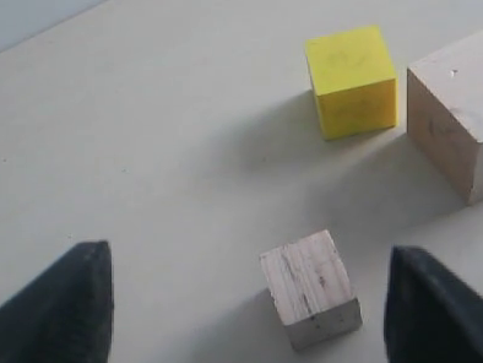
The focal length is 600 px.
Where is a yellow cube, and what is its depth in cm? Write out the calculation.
Location: (351, 65)
Endpoints: (344, 32), (364, 131)
Size in pixels = √((364 − 344)² + (131 − 32)²) = 101 px
Actual size ≈ 8.1 cm
Depth = focal length × actual size / size in pixels = 600 × 8.1 / 101 = 48.1 cm
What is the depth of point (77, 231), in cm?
49.6
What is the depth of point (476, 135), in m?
0.379
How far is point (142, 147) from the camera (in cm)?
53.4
